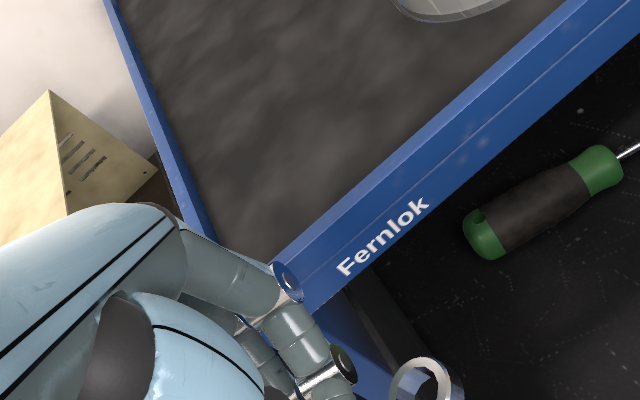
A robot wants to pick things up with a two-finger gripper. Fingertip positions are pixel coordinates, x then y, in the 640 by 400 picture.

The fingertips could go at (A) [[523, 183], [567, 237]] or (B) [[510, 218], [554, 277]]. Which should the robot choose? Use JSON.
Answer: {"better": "A", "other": "finger_hits_object"}

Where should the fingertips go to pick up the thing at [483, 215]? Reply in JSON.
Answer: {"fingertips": [[525, 176], [576, 238]]}

